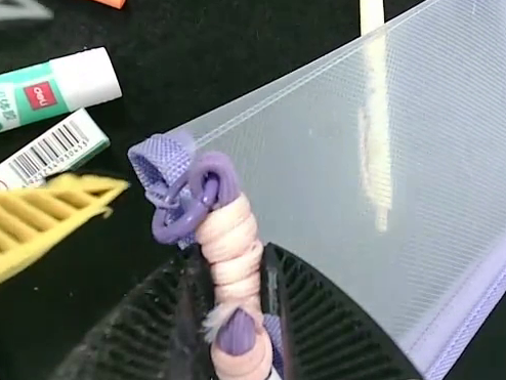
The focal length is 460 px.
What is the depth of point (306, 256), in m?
0.21
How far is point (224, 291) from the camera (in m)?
0.11
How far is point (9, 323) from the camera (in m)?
0.18
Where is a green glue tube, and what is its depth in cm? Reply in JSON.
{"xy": [5, 101], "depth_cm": 16.8}
